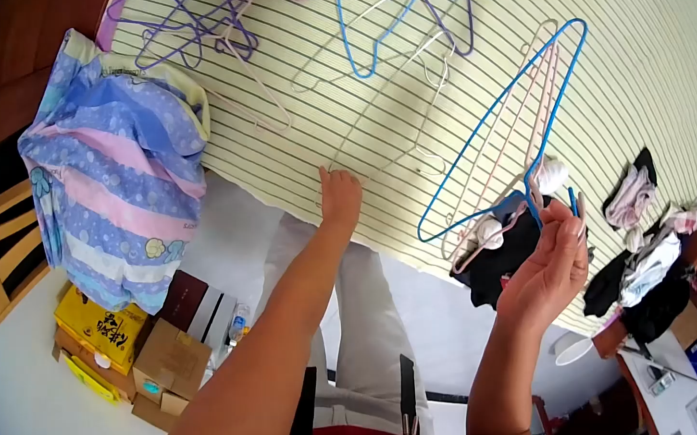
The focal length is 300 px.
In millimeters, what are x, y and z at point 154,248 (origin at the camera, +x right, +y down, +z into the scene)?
(-495, 80, 627)

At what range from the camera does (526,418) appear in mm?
258

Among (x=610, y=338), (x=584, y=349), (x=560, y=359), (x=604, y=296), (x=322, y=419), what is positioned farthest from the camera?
(x=584, y=349)

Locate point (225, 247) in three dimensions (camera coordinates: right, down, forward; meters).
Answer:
(-0.518, 0.127, 1.163)

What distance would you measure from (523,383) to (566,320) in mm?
938

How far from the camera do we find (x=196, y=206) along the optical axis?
68.7 cm

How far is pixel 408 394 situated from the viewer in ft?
1.208

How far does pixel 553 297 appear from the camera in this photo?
0.659ft

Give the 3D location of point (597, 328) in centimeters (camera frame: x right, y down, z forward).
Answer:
(112.1, 53.8, 92.5)

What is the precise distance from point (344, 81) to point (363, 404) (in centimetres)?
57.4

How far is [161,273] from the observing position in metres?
0.719

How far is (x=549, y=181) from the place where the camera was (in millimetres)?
523

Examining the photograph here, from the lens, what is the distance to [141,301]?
0.698 m

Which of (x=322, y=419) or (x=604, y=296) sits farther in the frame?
(x=604, y=296)

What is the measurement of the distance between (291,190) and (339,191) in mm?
142

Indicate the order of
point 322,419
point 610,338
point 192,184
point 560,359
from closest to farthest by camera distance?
point 322,419, point 192,184, point 610,338, point 560,359

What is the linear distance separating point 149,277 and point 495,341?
0.833 m

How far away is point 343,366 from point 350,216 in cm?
30.6

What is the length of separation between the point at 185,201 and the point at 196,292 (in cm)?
70.3

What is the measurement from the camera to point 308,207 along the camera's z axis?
652 millimetres

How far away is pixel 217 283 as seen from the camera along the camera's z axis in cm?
128.1
